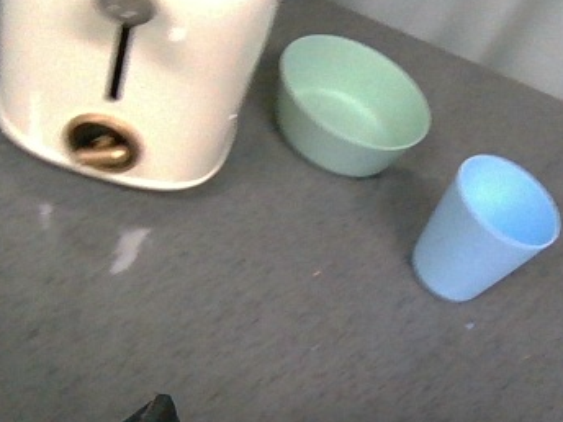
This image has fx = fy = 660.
How far off is the mint-green bowl from whoever took this picture (millimeters)? Number only. 524
How much jaw opening does the mint-green bowl require (millimeters)? Number only. 110
